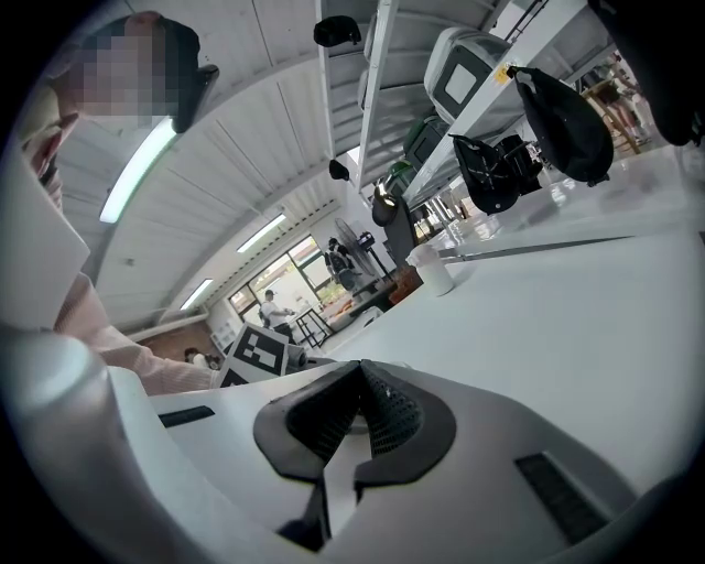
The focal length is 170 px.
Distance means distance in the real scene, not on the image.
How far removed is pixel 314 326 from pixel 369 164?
344.4cm

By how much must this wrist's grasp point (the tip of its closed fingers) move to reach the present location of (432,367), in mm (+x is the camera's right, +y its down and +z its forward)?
(115, 74, 110)

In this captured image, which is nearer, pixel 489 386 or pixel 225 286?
pixel 489 386

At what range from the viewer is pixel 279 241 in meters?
4.062

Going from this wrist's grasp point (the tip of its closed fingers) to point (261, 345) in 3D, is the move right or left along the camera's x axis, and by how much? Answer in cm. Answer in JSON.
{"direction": "left", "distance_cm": 10.2}

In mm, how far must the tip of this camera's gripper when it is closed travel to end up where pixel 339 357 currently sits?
386

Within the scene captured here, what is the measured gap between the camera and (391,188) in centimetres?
105.6

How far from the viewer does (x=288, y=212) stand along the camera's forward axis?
357.6 centimetres

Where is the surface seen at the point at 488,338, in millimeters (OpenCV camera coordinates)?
(178, 80, 189)

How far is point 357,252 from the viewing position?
1.829 m

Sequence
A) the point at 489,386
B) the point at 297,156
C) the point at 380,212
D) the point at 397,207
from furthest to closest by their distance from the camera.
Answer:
the point at 297,156 → the point at 380,212 → the point at 397,207 → the point at 489,386

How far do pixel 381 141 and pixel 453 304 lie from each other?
1.132 meters

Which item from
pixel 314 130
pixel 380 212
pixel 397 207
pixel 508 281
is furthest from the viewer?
pixel 314 130

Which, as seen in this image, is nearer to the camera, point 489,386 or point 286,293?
point 489,386

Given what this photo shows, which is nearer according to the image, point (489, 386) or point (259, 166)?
point (489, 386)

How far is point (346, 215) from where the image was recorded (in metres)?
4.342

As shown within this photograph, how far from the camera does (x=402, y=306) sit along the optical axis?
50.8 cm

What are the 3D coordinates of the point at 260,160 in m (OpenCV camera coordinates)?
(-1.401, -1.715, 1.860)

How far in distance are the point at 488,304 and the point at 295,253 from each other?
427.9 centimetres

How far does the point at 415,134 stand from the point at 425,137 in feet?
0.198

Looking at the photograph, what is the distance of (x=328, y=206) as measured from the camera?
4.275 m

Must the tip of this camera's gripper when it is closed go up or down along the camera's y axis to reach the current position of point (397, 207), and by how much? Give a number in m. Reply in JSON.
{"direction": "up", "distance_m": 0.429}

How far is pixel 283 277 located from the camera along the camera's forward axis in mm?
4001

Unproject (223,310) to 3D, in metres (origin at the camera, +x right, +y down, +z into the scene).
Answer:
(-3.777, 0.820, 3.840)

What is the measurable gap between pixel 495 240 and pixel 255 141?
263.2 centimetres

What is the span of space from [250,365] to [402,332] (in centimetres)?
31.8

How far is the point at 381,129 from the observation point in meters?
0.792
